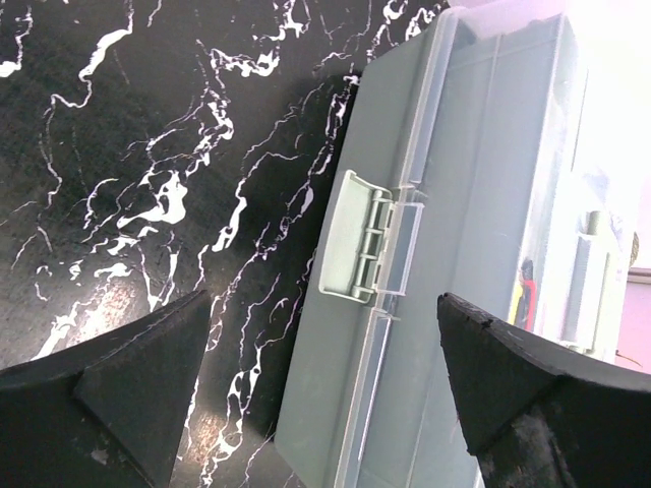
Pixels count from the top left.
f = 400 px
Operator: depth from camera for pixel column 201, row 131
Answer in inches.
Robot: It's 12.3 inches away.
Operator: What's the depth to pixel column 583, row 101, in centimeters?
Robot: About 27.6 centimeters from the camera.
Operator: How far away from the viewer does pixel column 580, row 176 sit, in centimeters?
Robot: Maybe 27.2 centimeters.
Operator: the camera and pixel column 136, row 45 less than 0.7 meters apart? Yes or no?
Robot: Yes
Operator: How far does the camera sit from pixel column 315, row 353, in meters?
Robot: Roughly 0.340 meters.
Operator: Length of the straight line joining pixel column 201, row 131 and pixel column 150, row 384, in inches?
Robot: I get 10.1 inches.
